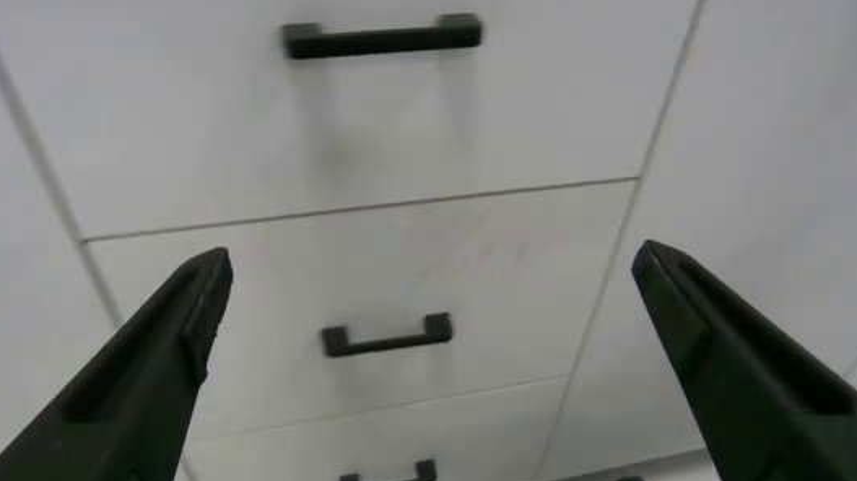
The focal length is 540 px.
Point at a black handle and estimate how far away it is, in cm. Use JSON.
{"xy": [456, 33], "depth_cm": 27.9}
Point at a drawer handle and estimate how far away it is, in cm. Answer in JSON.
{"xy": [423, 480], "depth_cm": 59.7}
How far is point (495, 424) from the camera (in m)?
0.556
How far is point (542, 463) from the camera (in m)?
0.637
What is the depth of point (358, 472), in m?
0.570
